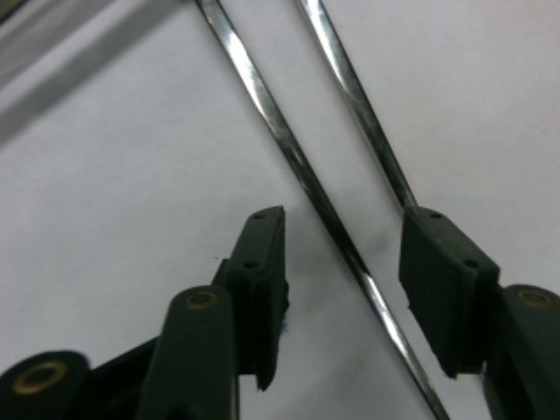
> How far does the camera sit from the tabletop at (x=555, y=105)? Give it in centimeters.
That's 11.5 centimeters.
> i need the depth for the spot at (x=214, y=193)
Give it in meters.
Its depth is about 0.120 meters.
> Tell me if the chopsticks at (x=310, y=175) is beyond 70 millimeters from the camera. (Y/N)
Y
